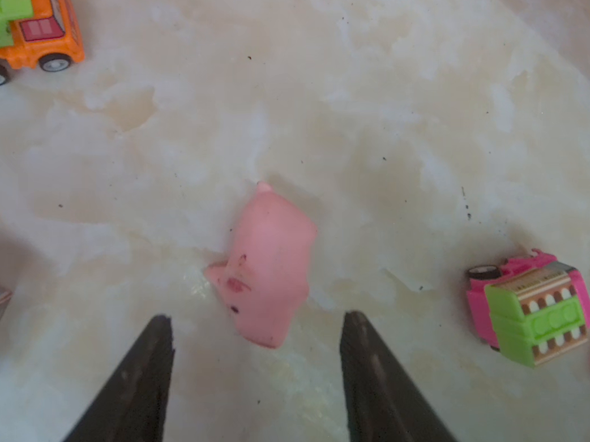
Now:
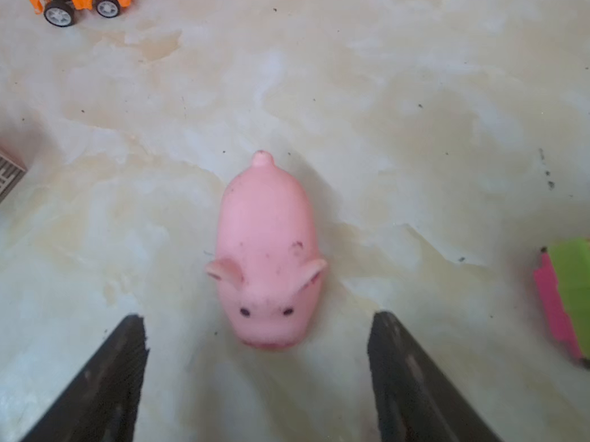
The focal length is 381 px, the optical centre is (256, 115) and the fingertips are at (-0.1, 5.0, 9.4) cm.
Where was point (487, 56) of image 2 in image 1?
[426, 105]
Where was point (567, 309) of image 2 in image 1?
[495, 329]
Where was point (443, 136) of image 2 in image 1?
[402, 185]
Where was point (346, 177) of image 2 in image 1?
[339, 234]
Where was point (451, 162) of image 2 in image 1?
[409, 208]
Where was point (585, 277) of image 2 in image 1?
[515, 320]
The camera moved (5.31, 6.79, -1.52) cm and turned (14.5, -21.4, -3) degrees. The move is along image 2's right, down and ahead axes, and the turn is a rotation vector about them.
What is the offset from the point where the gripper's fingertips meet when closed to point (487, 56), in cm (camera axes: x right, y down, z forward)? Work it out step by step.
In image 1: (426, 105)
Lens distortion: small
Corrected for the turn = (426, 105) rotated by (-14.5, 21.4, 3) degrees = (652, 233)
Disparity in y = 233 − 56 = 177 px
Pixels from centre = 233 − 115 = 118 px
Depth = (focal length × move down − pixels from centre × move ahead) / disparity = (381 × 6.79 − 118 × (-1.52)) / 177 = (2586.99 − (-179.36)) / 177 = 2766.35 / 177 = 15.6 cm
Right of the camera ≈ 9.5 cm
Down from the camera ≈ -2.2 cm
Offset = (right, down, depth) − fingertips = (9.5, -2.2, 15.6) − (-0.1, 5.0, 9.4) = (9.6, -7.2, 6.2) cm
Is that point where the fingertips would close? no
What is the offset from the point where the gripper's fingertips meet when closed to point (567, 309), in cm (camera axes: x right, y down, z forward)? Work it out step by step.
In image 1: (495, 329)
Lens distortion: small
Corrected for the turn = (495, 329) rotated by (-14.5, 21.4, 3) degrees = (882, 682)
Disparity in y = 682 − 309 = 373 px
Pixels from centre = 682 − 115 = 567 px
Depth = (focal length × move down − pixels from centre × move ahead) / disparity = (381 × 6.79 − 567 × (-1.52)) / 373 = (2586.99 − (-861.84)) / 373 = 3448.83 / 373 = 9.2 cm
Right of the camera ≈ 7.6 cm
Down from the camera ≈ 4.4 cm
Offset = (right, down, depth) − fingertips = (7.6, 4.4, 9.2) − (-0.1, 5.0, 9.4) = (7.7, -0.6, -0.2) cm
Is that point where the fingertips would close? no
